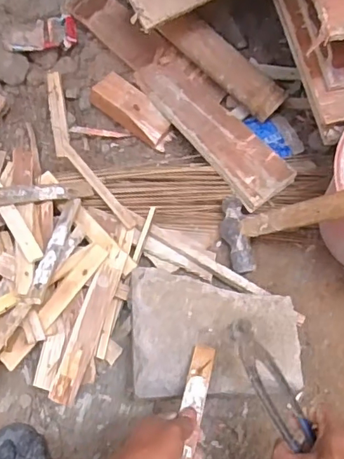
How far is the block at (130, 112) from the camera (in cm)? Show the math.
Endpoints: (96, 84), (167, 135)
Actual span ~ 14.6 cm
Apparent span = sqrt((167 - 96)**2 + (135 - 84)**2) = 87 px
Focal length ~ 500 px
Distance from the camera = focal length * actual span / apparent span = 500 * 14.6 / 87 = 83.9 cm
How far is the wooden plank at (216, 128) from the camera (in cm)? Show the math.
Endpoints: (153, 63), (273, 196)
Actual span ~ 28.2 cm
Apparent span = sqrt((273 - 153)**2 + (196 - 63)**2) = 179 px
Distance from the camera = focal length * actual span / apparent span = 500 * 28.2 / 179 = 78.8 cm
